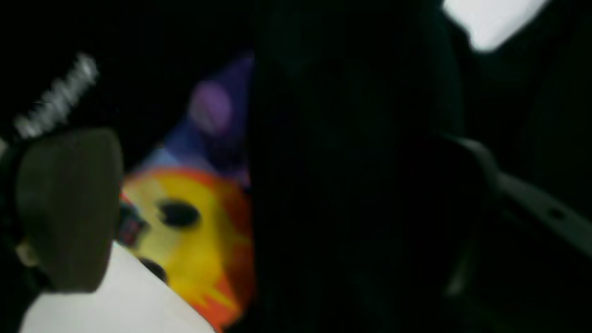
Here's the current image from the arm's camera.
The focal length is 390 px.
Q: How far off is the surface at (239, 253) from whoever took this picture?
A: 199 millimetres
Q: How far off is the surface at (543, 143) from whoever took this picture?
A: 177 millimetres
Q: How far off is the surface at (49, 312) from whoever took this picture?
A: 188 millimetres
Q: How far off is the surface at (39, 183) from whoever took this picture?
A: 63 millimetres
